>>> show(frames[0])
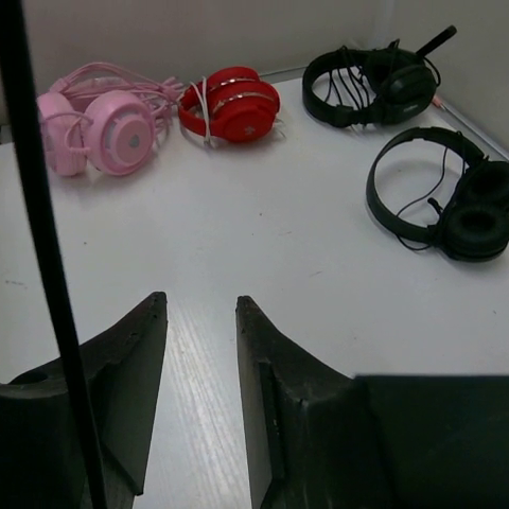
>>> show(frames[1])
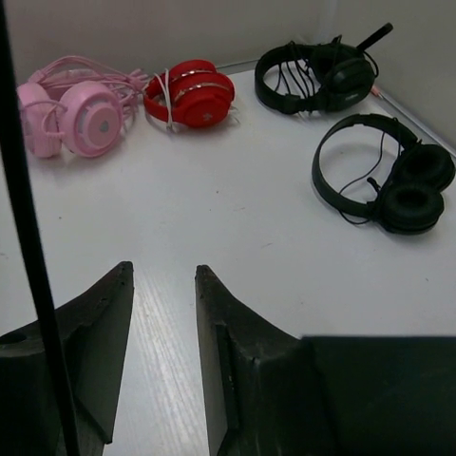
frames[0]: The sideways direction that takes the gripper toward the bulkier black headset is right.
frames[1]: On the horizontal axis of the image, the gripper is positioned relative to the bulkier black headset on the left.
